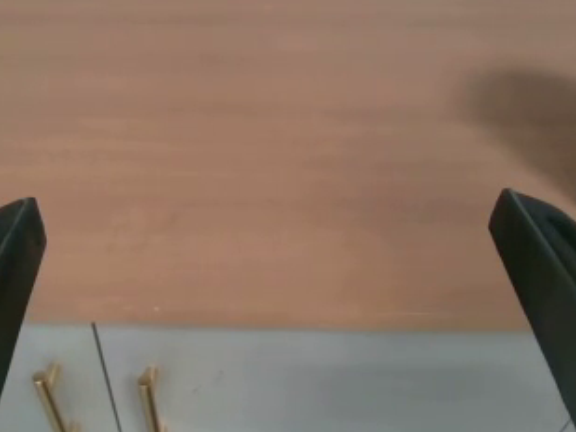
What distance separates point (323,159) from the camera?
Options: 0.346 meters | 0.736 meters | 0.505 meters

0.505 meters

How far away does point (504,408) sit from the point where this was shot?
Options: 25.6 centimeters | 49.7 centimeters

49.7 centimeters

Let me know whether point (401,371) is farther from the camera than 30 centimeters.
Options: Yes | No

Yes

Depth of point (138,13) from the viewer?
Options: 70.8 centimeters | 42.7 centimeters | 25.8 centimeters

70.8 centimeters

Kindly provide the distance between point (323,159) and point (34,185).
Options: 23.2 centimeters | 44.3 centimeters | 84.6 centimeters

23.2 centimeters

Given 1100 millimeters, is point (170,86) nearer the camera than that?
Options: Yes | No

Yes

